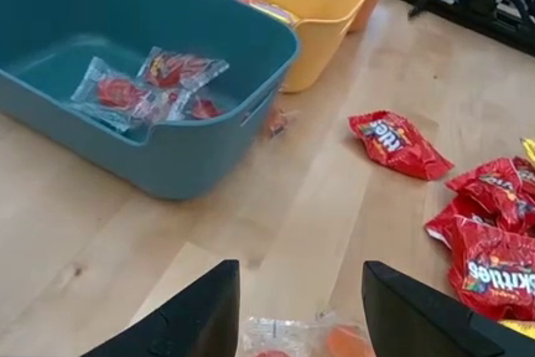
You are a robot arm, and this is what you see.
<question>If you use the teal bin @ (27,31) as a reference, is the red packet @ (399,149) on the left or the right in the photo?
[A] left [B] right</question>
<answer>[B]</answer>
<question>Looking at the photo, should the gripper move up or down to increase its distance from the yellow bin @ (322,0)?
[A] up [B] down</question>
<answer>[B]</answer>
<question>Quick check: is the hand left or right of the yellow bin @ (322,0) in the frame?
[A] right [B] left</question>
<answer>[B]</answer>
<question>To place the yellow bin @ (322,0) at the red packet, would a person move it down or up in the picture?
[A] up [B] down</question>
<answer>[B]</answer>
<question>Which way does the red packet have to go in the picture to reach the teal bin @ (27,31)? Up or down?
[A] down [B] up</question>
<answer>[B]</answer>
